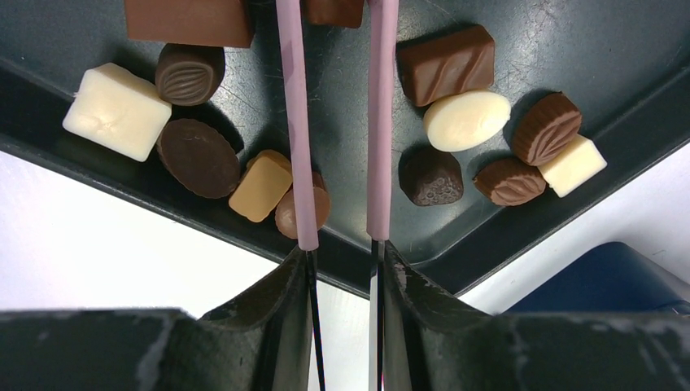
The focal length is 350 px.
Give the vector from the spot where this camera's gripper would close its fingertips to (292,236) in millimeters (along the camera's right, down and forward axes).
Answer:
(-27, 1, 25)

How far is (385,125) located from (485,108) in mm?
60

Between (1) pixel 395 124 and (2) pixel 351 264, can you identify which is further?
(2) pixel 351 264

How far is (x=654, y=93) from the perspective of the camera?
0.570 ft

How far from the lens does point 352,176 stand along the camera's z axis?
177mm

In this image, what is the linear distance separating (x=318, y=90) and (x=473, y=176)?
3.83 inches

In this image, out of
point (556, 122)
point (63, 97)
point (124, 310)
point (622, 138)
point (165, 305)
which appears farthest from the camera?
point (165, 305)

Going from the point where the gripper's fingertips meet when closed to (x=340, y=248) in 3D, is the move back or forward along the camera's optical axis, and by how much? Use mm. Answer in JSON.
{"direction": "forward", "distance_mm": 53}

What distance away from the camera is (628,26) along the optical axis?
149 mm

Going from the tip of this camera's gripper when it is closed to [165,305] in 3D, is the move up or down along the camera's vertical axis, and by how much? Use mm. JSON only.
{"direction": "down", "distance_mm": 49}

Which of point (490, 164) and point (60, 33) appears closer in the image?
point (60, 33)

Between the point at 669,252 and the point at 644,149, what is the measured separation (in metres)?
0.17

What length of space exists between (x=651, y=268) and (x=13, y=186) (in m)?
0.38

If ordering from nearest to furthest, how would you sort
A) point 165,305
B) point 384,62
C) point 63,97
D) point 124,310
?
point 124,310
point 384,62
point 63,97
point 165,305

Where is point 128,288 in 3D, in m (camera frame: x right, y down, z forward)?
(-0.129, 0.053, 0.203)

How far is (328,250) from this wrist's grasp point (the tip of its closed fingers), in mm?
48

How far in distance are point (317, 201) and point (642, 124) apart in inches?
6.63

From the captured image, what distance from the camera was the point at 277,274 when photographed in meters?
0.10

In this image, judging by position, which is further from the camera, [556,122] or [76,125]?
[556,122]

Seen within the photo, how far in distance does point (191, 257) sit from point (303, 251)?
0.10 metres

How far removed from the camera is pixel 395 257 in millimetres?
114

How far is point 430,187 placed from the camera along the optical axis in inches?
6.64

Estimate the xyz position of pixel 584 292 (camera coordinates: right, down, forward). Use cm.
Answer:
(16.9, 6.9, 25.2)

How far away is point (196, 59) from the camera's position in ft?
0.38

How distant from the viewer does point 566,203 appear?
0.629 feet

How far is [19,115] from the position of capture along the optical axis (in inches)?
4.66

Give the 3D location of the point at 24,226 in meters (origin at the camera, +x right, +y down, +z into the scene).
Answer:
(-0.153, 0.014, 0.164)
